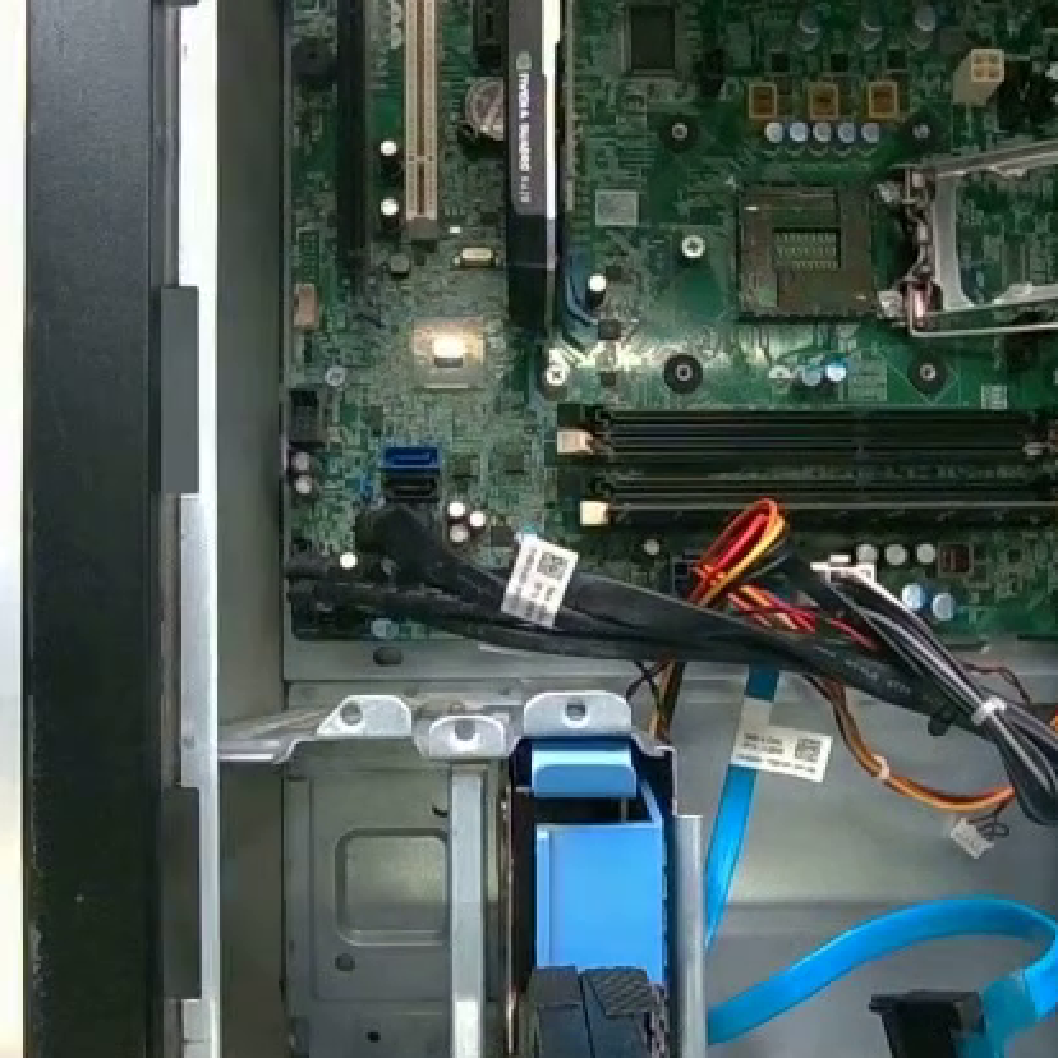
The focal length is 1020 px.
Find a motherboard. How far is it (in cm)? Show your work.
Location: (612, 241)
Opposite edges: (290, 320), (1051, 320)
Apparent span = 1051 - 290 = 761 px
True span ~ 22.7 cm
Depth = focal length * true span / apparent span = 1020 * 22.7 / 761 = 30.4 cm
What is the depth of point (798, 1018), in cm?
31.9
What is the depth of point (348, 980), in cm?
31.4
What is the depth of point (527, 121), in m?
0.239
